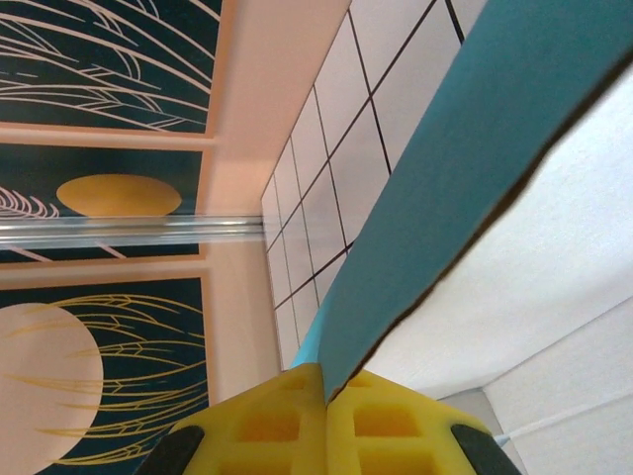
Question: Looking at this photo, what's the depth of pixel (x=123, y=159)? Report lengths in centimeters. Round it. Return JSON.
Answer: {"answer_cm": 53}

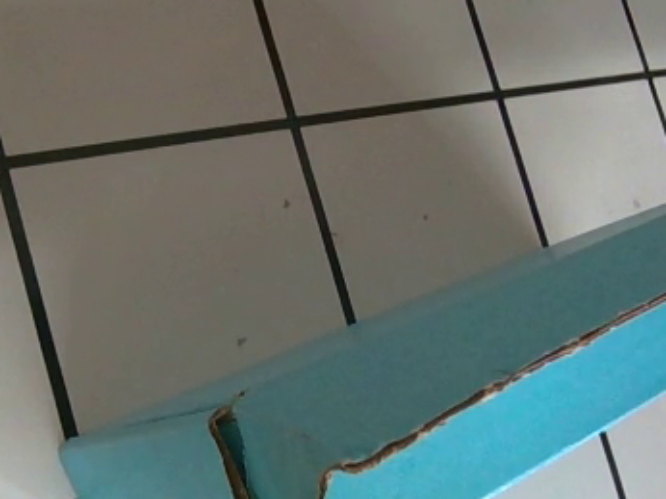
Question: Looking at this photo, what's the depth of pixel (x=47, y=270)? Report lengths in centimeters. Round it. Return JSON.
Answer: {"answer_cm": 22}

